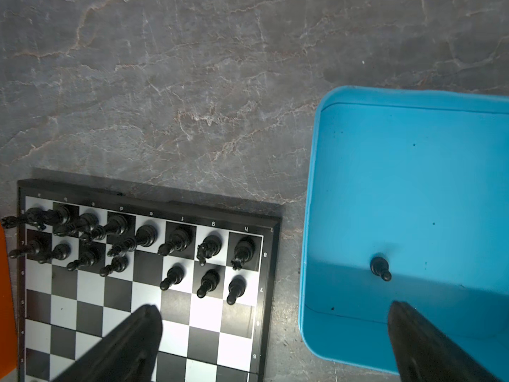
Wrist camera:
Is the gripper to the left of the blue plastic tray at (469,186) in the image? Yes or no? yes
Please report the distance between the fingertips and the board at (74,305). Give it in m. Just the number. 0.272
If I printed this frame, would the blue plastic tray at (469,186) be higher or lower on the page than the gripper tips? higher
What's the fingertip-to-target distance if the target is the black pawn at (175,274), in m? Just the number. 0.163
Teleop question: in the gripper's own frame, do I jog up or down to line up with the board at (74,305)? down
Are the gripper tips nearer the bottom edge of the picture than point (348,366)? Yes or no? no
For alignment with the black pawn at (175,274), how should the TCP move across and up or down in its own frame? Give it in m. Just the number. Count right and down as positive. (-0.090, 0.088)
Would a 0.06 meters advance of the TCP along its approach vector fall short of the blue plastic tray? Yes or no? yes
